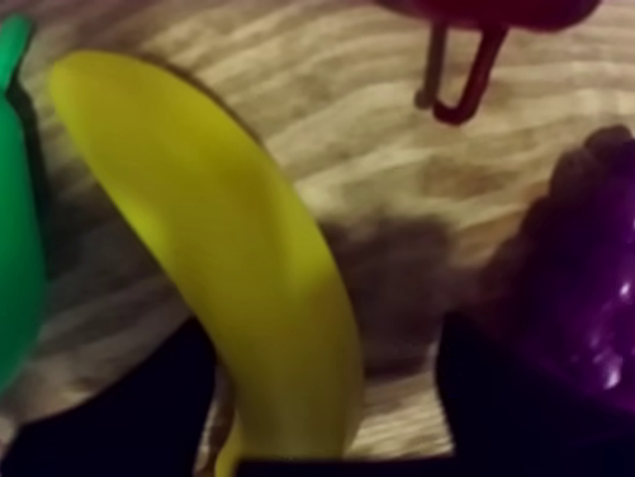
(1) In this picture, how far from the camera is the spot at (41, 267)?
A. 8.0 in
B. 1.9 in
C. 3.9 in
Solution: C.
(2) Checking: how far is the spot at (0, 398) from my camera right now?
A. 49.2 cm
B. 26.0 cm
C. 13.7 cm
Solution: C.
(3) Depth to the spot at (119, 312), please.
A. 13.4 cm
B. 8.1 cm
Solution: A.
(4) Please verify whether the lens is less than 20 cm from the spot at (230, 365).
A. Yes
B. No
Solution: A.
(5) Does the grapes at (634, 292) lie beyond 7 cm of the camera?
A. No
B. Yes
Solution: B.
